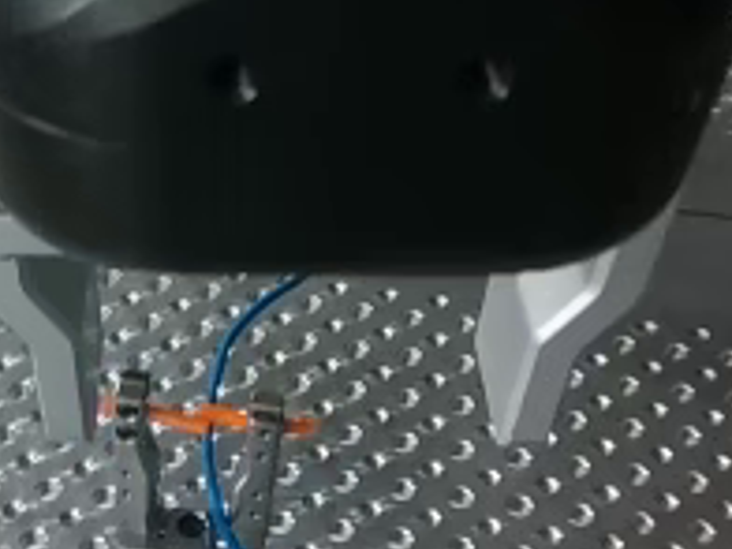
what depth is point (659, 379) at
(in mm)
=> Its depth is about 441 millimetres.
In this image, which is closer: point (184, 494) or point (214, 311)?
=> Point (184, 494) is closer.
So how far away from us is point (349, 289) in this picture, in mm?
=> I'd estimate 452 millimetres.
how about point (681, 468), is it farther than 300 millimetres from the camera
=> yes
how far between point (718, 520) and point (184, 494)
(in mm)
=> Looks like 181 millimetres.
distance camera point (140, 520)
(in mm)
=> That's 224 millimetres.
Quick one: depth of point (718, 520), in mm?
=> Roughly 399 millimetres from the viewpoint.
